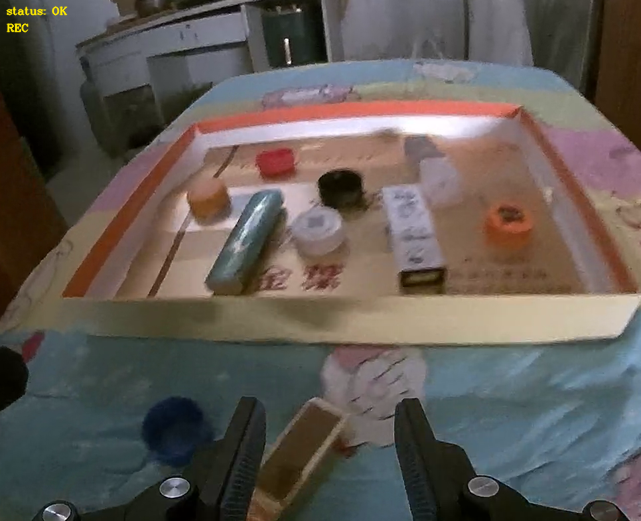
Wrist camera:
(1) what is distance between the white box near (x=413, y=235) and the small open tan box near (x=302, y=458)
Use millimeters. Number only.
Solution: 131
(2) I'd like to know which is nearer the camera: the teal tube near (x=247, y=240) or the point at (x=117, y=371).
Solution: point at (x=117, y=371)
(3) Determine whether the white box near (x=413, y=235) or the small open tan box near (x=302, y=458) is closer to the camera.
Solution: small open tan box
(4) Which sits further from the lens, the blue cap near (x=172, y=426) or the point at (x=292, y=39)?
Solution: point at (x=292, y=39)
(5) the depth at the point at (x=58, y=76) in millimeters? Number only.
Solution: 2087
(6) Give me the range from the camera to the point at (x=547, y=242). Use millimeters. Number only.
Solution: 218
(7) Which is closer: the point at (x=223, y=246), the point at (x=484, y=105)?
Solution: point at (x=223, y=246)
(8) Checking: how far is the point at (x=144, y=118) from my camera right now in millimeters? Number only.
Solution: 1846
